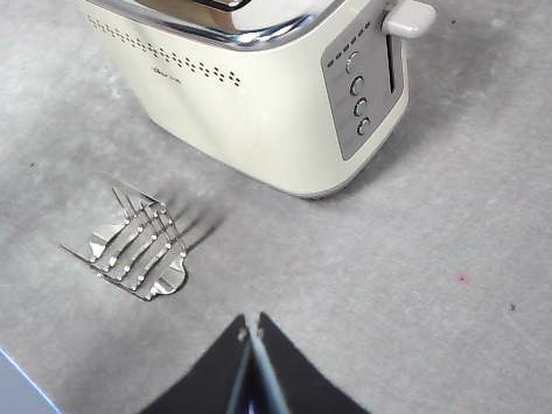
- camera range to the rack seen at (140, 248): 473 mm
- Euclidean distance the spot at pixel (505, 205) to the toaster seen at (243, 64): 225 mm
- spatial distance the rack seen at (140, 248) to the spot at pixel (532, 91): 362 mm
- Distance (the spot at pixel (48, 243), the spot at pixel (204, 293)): 185 mm
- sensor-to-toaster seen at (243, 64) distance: 324 mm
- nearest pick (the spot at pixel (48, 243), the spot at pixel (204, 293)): the spot at pixel (204, 293)
